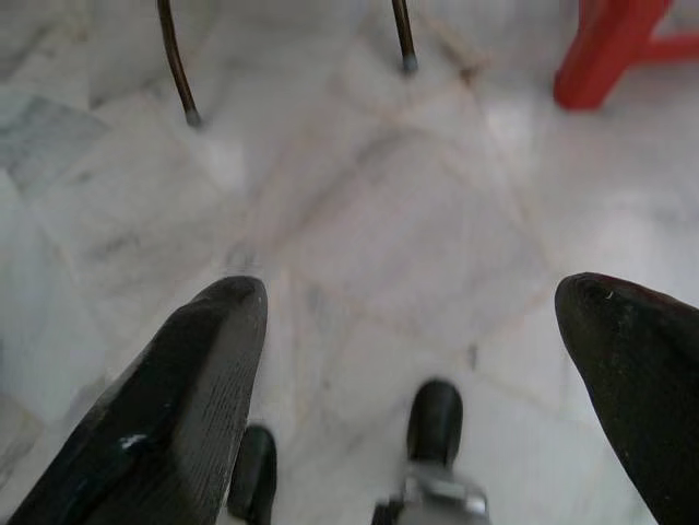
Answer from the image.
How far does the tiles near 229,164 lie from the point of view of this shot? Its depth is about 844 mm.
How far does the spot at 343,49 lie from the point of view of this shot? Its depth is about 856 mm.
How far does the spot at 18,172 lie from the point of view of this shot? Its depth is about 941 mm.
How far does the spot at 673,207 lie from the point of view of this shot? Its depth is about 689 mm.
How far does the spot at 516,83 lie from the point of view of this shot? Its depth is about 779 mm.
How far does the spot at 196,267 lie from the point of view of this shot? Its depth is about 796 mm.
